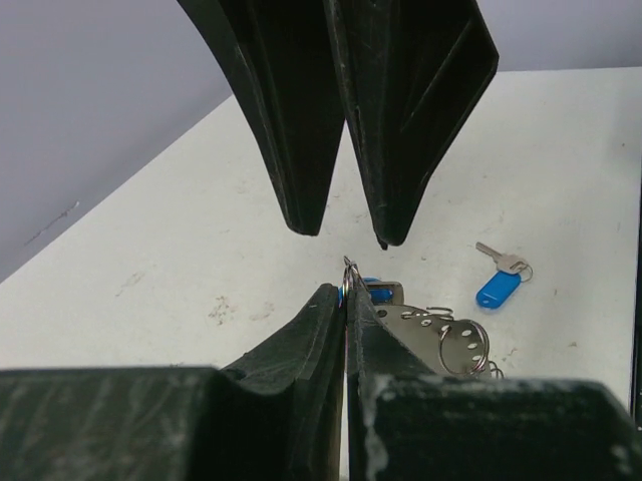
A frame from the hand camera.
At what distance from the camera does point [302, 49] appear?
159 mm
Using depth, how far is point [302, 49] from point [67, 151]?
653 mm
Now find how far point [286, 152] is from point [372, 96].
42 mm
Along the viewing direction, how far away is point [372, 96]?
130 mm
